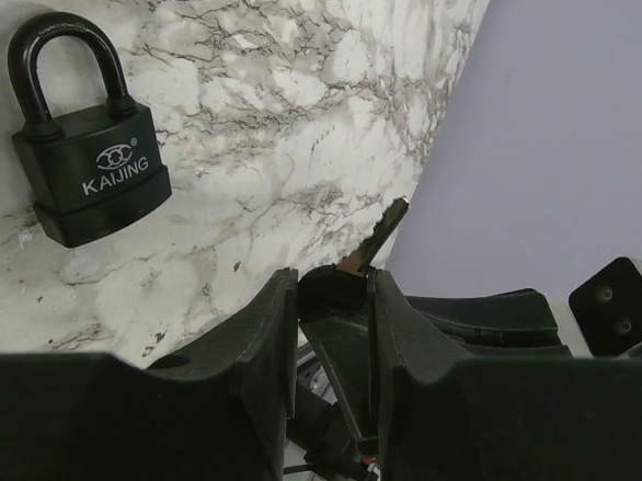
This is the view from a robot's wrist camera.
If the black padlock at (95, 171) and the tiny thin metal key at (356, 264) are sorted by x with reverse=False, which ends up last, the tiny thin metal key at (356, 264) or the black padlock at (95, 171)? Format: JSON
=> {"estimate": "the tiny thin metal key"}
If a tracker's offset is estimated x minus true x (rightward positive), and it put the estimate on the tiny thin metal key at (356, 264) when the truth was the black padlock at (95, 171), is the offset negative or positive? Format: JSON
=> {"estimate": "positive"}
